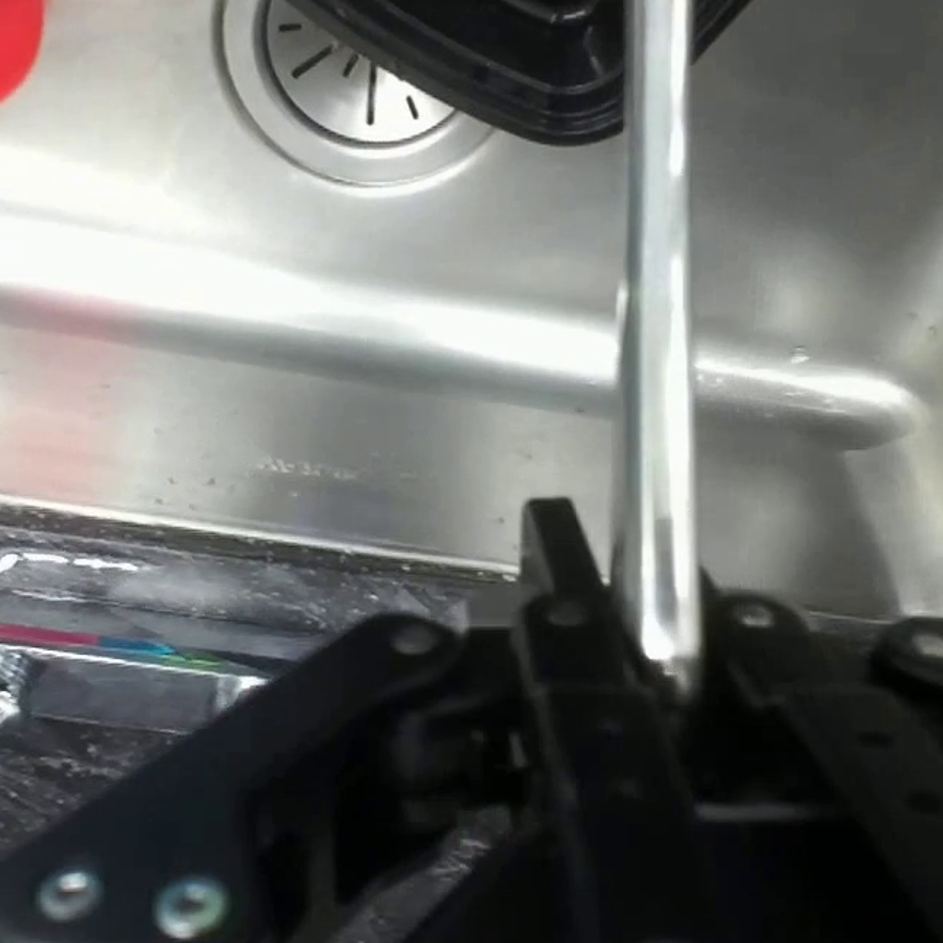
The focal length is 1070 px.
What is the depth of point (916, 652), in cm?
12.0
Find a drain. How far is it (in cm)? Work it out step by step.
Position in the image: (345, 120)
Opposite edges: (223, 25), (433, 174)
Size in the image = √((433 - 223)² + (174 - 25)²) = 257 px
Physical size ≈ 9.7 cm
Depth = focal length · physical size / size in the image = 1070 · 9.7 / 257 = 40.4 cm
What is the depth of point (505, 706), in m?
0.122
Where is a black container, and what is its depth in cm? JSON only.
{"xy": [475, 3], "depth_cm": 35.3}
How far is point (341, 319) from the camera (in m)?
0.459
